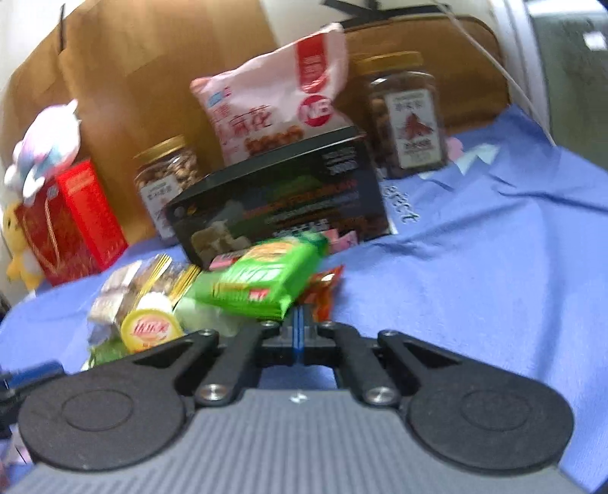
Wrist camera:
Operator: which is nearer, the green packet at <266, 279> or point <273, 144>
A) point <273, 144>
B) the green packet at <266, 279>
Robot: B
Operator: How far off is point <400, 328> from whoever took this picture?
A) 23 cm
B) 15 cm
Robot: B
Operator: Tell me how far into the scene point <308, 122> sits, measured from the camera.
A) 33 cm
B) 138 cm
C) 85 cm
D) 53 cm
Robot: A
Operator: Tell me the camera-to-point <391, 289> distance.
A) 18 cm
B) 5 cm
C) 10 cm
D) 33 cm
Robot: A
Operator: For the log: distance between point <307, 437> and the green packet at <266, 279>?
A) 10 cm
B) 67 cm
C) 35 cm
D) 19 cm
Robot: A
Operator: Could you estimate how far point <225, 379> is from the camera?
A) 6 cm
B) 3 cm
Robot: A
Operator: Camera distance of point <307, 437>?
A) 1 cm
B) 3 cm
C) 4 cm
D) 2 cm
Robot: C
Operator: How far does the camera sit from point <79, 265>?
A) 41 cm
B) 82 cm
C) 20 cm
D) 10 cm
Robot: A
